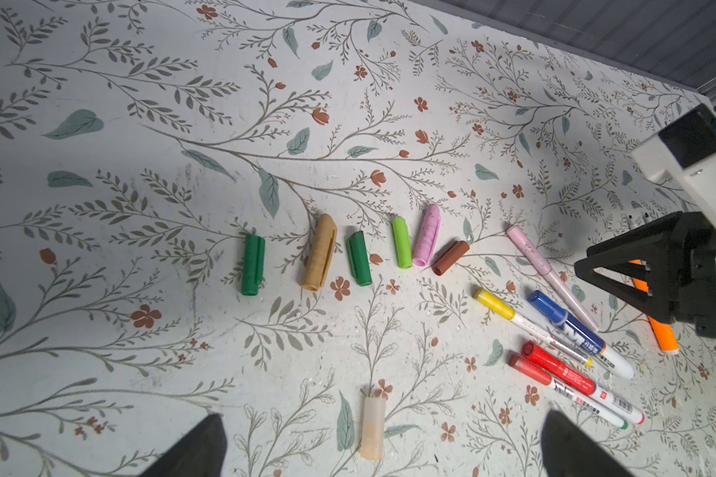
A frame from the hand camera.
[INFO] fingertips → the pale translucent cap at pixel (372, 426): 6in
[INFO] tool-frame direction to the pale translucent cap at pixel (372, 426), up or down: down
